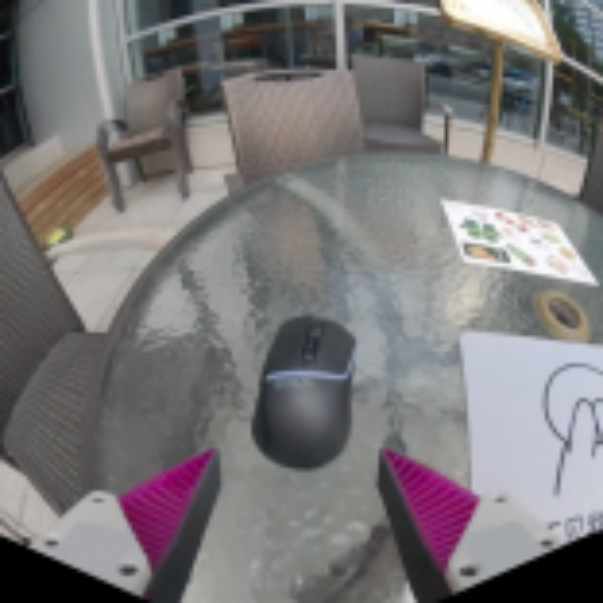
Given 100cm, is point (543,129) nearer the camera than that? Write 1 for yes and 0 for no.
0

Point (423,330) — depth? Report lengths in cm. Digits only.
27.6

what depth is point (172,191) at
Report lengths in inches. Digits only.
95.1

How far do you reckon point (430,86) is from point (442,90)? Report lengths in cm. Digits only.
10.6

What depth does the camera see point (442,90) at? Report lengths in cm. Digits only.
220.4

